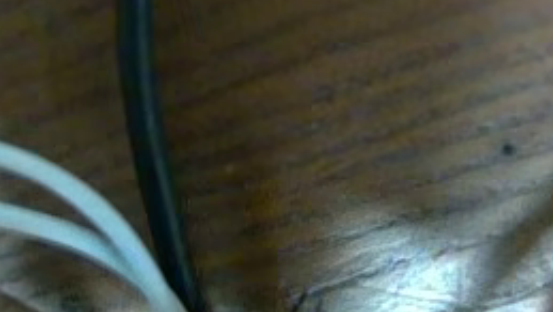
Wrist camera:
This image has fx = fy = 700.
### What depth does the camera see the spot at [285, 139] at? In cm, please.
9.6 centimetres

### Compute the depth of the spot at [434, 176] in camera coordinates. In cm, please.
9.8 centimetres

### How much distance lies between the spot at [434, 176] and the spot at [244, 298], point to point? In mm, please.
32 millimetres

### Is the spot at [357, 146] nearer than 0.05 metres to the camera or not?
No

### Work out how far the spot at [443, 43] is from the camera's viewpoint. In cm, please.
9.3 centimetres

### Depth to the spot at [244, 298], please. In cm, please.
10.3 centimetres

